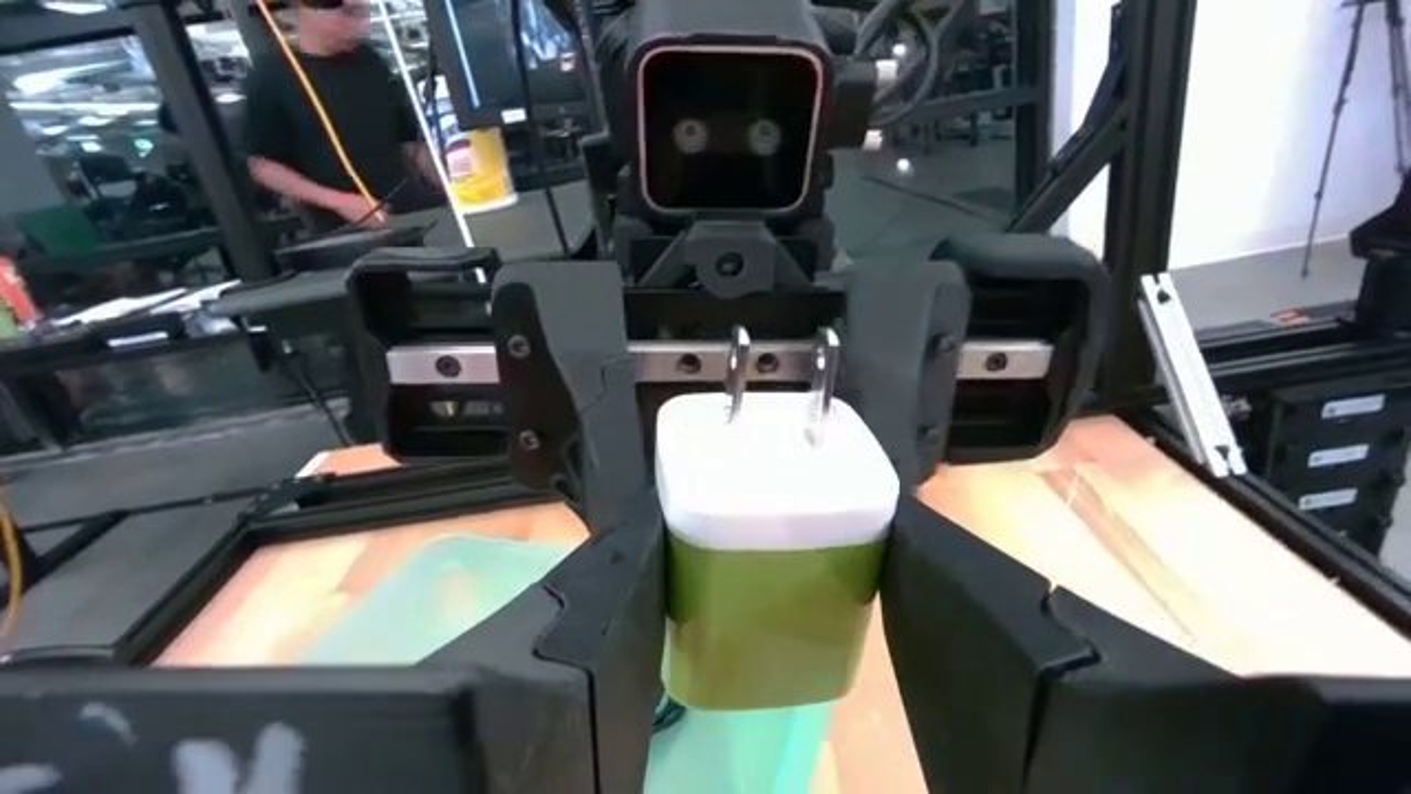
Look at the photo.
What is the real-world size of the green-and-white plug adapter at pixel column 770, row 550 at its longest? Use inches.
about 1.9 in

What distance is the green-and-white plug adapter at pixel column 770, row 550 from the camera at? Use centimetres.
about 9.3 cm

